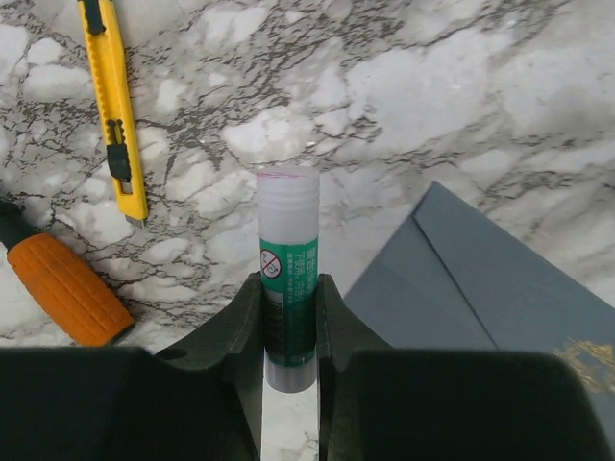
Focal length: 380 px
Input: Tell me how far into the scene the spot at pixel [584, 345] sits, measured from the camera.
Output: 6.8 in from the camera.
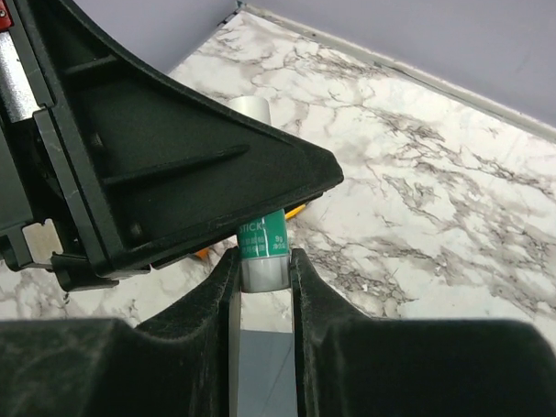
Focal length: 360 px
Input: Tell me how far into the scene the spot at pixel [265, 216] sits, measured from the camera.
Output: 5.2 in from the camera.
